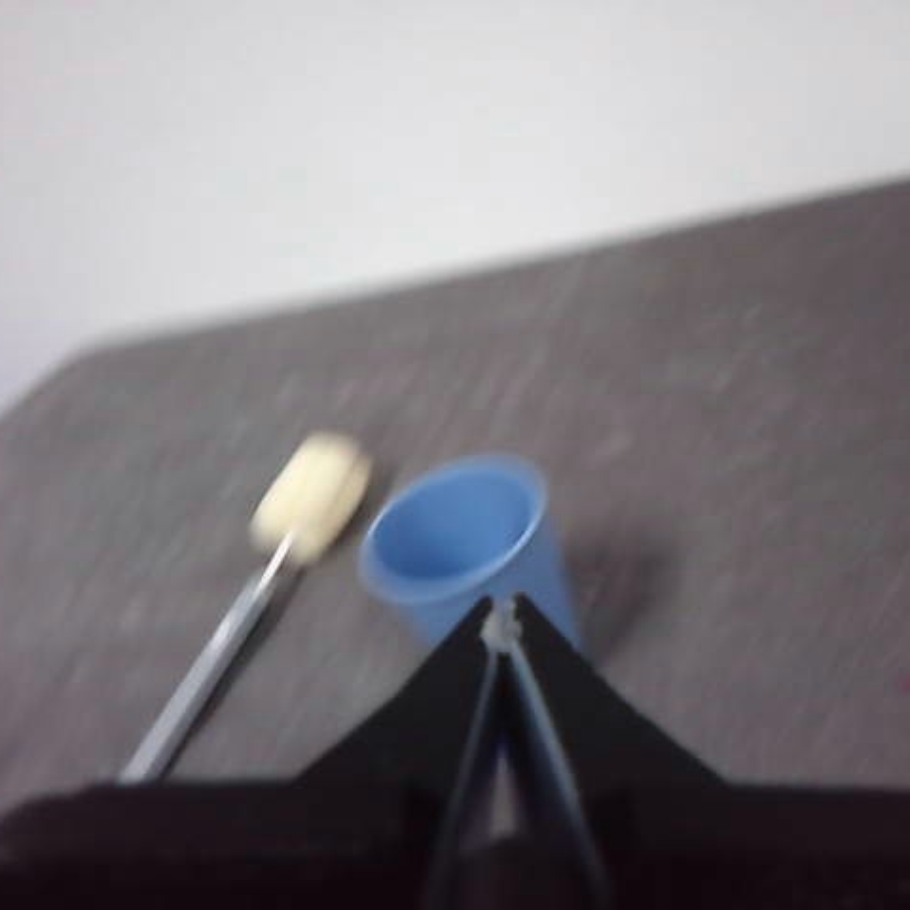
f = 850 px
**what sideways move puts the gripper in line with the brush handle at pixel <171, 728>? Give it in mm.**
left 180

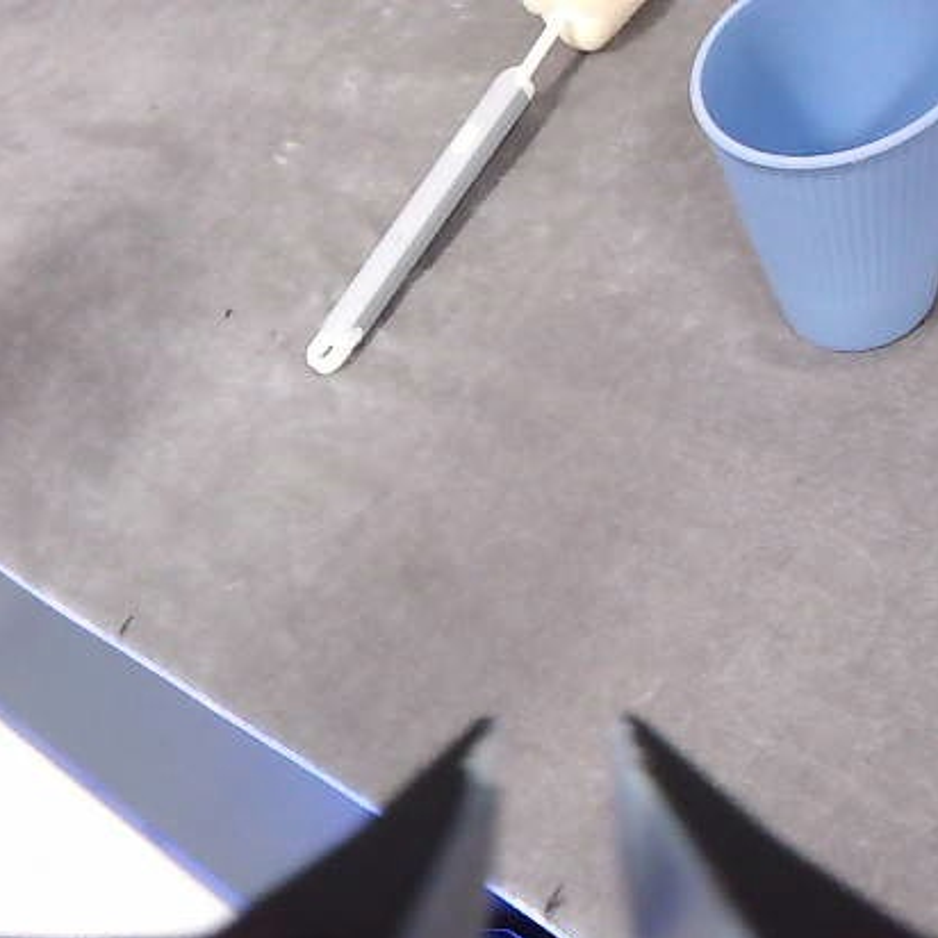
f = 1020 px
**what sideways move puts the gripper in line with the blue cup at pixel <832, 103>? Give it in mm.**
right 92

